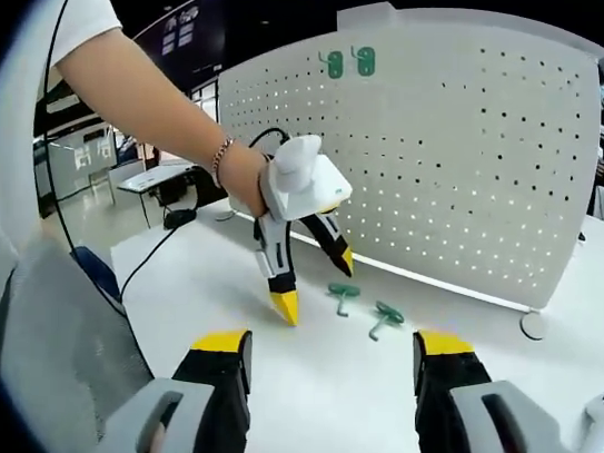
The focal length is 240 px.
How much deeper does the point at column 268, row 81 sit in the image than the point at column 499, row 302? About 14.0 cm
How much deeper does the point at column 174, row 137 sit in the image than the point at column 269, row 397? About 2.8 cm
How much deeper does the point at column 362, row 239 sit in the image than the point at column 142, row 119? About 18.7 cm
